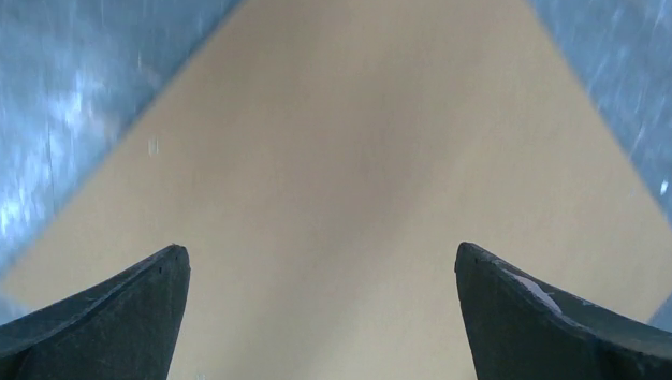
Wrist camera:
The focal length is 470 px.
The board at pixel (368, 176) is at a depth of 268 millimetres.
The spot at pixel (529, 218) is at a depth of 319 millimetres.
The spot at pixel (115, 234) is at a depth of 227 millimetres.
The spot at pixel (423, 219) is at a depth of 288 millimetres.
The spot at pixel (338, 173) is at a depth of 261 millimetres.
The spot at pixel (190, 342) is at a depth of 256 millimetres.
